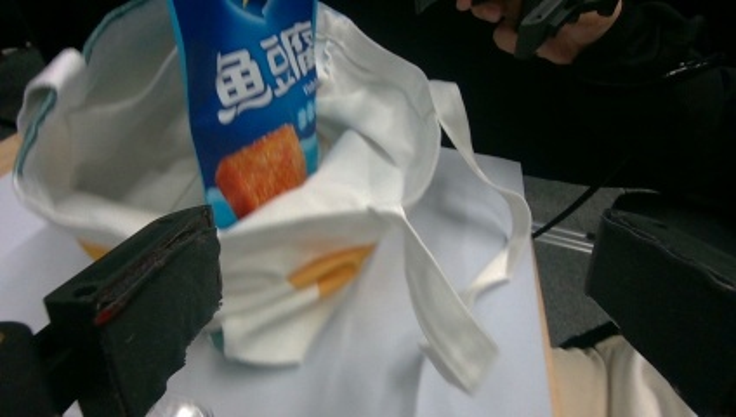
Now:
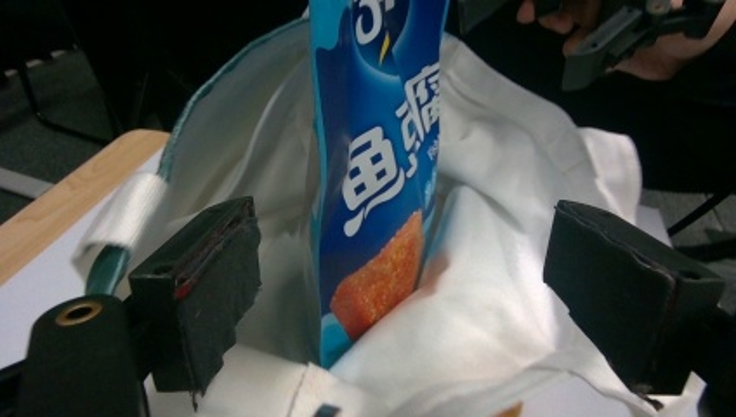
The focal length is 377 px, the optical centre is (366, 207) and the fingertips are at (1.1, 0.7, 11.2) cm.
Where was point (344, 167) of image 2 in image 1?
[215, 71]
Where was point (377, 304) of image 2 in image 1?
[259, 194]
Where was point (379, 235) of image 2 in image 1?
[251, 131]
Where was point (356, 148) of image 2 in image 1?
[227, 62]
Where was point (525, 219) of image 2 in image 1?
[395, 155]
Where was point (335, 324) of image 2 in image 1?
[223, 200]
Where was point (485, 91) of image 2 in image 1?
[369, 58]
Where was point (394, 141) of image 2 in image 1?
[260, 64]
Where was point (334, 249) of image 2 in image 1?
[208, 130]
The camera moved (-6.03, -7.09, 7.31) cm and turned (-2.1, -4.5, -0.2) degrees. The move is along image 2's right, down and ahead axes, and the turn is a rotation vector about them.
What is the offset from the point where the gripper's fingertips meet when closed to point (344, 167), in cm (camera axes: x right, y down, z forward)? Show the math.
In image 1: (215, 71)
Lens distortion: small
With the camera's turn undone = (215, 71) rotated by (2.1, 4.5, 0.2) degrees = (247, 59)
Disparity in y = 59 - 167 = -108 px
Pixels from centre = 59 - 207 = -148 px
Depth = (focal length * move down - pixels from centre * move ahead) / disparity = (377 * (-7.09) - (-148) * 7.31) / (-108) = (-2672.93 - (-1081.88)) / (-108) = -1591.05 / (-108) = 14.7 cm
Right of the camera = (x - centre x) * depth / focal length = (344 - 366) * 14.7 / 377 = -0.9 cm
Down from the camera = (y - centre y) * depth / focal length = (167 - 207) * 14.7 / 377 = -1.6 cm
From the fingertips = (right, down, depth) - fingertips = (-0.9, -1.6, 14.7) - (1.1, 0.7, 11.2) = (-2.0, -2.3, 3.5) cm
Between the fingers? no
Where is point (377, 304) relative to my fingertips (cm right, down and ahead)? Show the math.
In image 1: (259, 194)
Lens distortion: small
With the camera's turn undone = (259, 194) rotated by (2.1, 4.5, 0.2) degrees = (290, 180)
Disparity in y = 180 - 304 = -124 px
Pixels from centre = 180 - 207 = -27 px
Depth = (focal length * move down - pixels from centre * move ahead) / disparity = (377 * (-7.09) - (-27) * 7.31) / (-124) = (-2672.93 - (-197.37)) / (-124) = -2475.56 / (-124) = 20.0 cm
Right of the camera = (x - centre x) * depth / focal length = (377 - 366) * 20.0 / 377 = 0.6 cm
Down from the camera = (y - centre y) * depth / focal length = (304 - 207) * 20.0 / 377 = 5.1 cm
From the fingertips = (right, down, depth) - fingertips = (0.6, 5.1, 20.0) - (1.1, 0.7, 11.2) = (-0.5, 4.4, 8.8) cm
Between the fingers? no
